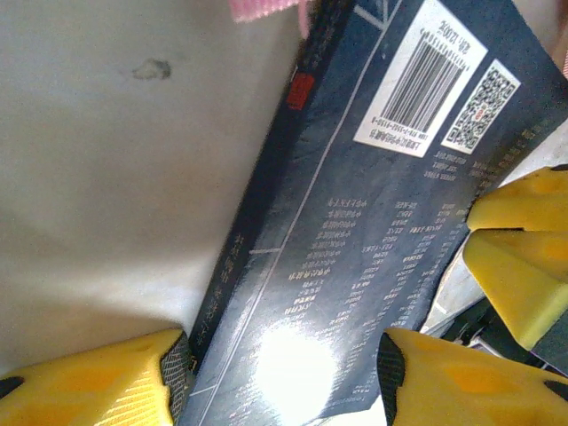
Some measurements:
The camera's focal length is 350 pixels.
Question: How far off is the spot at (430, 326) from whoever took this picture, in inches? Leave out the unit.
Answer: 11.6

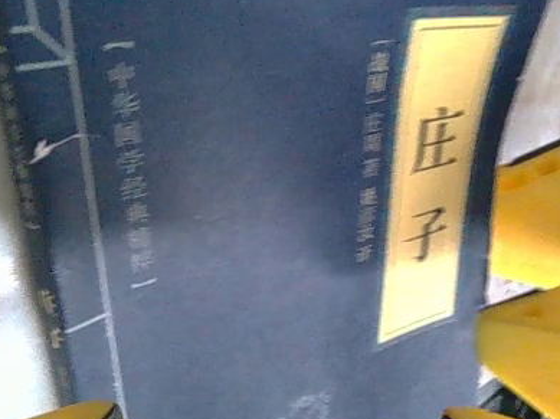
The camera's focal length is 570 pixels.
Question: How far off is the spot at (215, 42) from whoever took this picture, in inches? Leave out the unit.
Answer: 4.2

